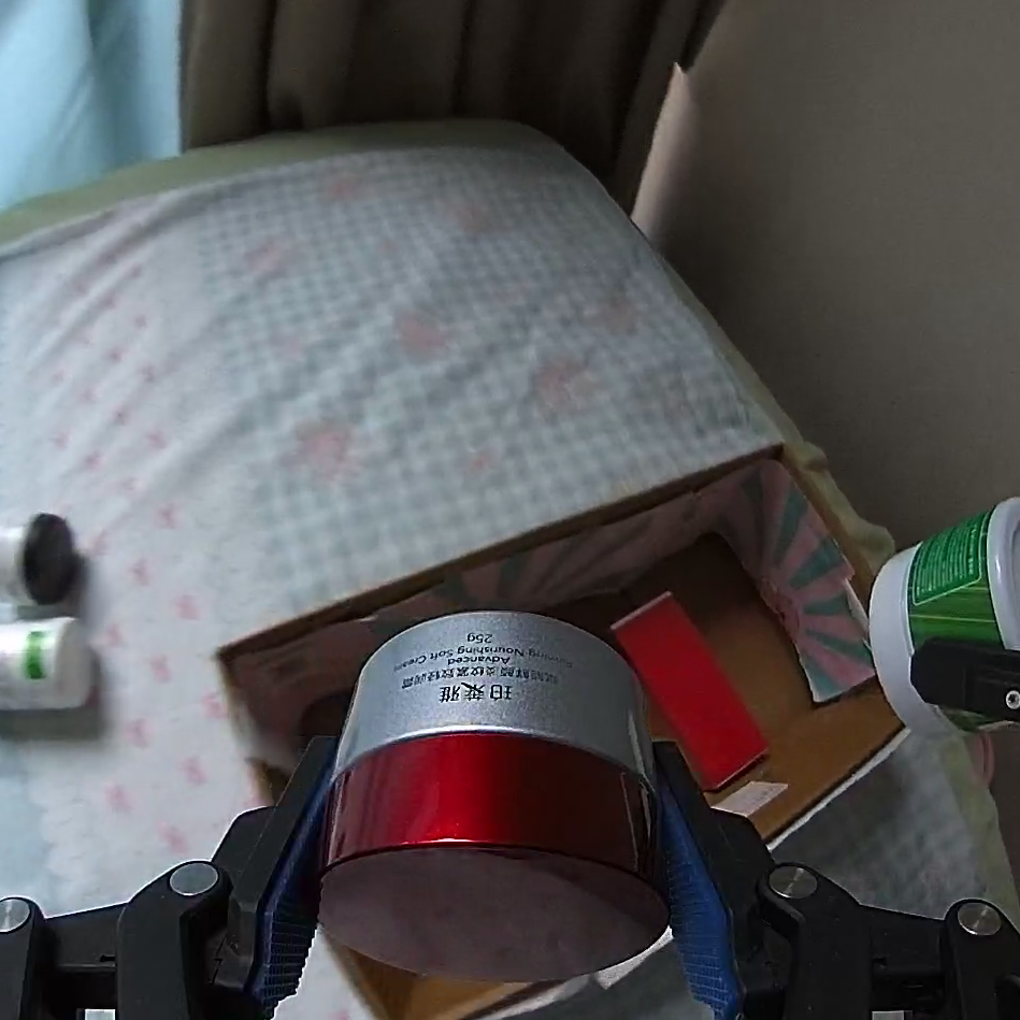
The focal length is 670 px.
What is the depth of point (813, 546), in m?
0.343
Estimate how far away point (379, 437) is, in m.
0.420
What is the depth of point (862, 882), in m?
0.345
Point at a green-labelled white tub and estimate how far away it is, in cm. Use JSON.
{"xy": [975, 601], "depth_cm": 13.8}
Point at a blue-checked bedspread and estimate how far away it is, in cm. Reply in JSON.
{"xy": [238, 382], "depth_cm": 42.3}
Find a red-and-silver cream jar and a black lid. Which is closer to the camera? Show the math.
Red-and-silver cream jar: at (496, 777), depth ≈ 8.7 cm
Black lid: at (32, 558), depth ≈ 31.0 cm
Compare the depths: 8.7 < 31.0
Answer: red-and-silver cream jar
